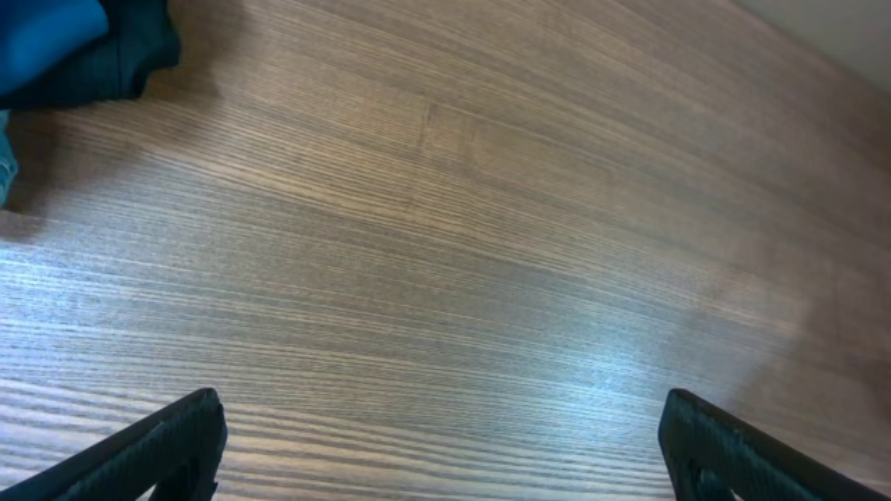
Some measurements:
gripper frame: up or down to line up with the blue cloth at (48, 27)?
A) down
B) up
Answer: B
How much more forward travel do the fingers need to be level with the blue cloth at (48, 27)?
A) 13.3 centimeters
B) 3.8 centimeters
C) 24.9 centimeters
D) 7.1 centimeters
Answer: A
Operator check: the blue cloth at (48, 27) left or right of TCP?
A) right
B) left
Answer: B
